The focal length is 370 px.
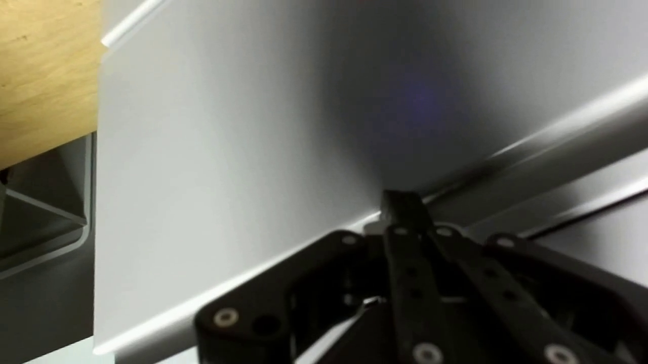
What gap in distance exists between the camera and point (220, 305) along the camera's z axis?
89mm

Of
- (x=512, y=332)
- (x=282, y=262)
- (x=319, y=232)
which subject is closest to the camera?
(x=512, y=332)

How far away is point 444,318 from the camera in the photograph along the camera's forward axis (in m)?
0.08

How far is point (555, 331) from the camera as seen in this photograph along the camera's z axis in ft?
0.24

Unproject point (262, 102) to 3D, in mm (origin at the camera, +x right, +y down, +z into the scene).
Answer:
(-43, -54, 249)

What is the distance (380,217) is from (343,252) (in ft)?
0.19

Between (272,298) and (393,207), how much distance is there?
0.07 m

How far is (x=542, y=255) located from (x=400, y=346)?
0.07 meters

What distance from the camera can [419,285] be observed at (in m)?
0.09

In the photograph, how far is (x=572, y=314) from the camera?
0.338 feet

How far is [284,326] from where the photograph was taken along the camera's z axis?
87 mm

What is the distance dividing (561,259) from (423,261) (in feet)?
0.14

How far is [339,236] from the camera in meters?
0.12

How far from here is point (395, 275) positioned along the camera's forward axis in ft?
0.31

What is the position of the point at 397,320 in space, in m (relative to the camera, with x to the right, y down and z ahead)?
(0.015, 0.028, 0.077)

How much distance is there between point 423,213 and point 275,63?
16.0 centimetres

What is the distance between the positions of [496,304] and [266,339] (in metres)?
0.05

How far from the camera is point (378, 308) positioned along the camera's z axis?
0.09m

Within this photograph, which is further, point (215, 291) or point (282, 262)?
point (215, 291)

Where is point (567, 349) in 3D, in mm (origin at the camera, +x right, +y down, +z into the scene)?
(45, 31, 69)

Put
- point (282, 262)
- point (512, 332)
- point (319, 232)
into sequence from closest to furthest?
point (512, 332) < point (282, 262) < point (319, 232)

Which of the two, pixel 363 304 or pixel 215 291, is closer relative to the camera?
pixel 363 304
